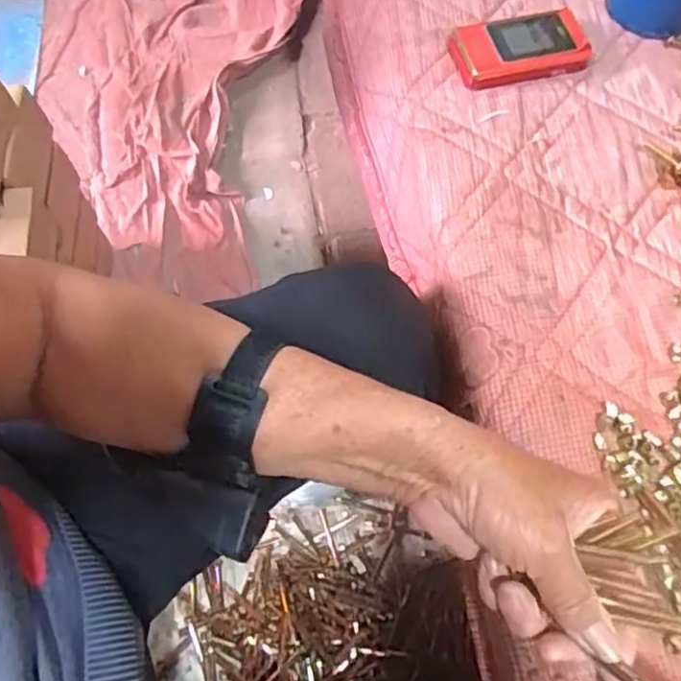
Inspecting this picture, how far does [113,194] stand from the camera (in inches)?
37.85

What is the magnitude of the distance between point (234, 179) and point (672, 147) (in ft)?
2.224

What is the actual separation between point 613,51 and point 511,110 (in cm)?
11.2

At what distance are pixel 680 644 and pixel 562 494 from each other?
4.63 inches

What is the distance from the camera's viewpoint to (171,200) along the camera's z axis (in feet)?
3.159

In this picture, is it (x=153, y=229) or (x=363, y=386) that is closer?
(x=363, y=386)

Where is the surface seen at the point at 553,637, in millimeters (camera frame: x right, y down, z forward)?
(97, 135, 319)

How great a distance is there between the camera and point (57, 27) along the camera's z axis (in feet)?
3.463

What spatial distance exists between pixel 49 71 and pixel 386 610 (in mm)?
958

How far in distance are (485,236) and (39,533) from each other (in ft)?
1.109

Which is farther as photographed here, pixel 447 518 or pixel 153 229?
pixel 153 229

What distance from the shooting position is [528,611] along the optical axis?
0.321 m

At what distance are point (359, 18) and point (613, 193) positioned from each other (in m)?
0.264

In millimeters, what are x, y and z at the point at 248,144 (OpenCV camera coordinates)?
(-154, -327, 1017)

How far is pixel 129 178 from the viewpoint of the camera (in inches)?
38.17

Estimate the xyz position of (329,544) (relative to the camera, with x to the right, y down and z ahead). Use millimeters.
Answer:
(-18, 248, 828)

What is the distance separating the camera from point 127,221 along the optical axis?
94.9 cm

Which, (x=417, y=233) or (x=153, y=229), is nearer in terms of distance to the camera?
(x=417, y=233)

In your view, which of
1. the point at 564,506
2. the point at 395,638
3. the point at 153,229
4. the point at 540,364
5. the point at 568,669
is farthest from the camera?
the point at 153,229

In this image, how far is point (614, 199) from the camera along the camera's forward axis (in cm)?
46.7

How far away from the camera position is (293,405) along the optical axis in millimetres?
335

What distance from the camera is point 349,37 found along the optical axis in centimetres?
54.8

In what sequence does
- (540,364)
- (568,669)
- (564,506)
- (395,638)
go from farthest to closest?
(395,638) > (540,364) > (568,669) > (564,506)
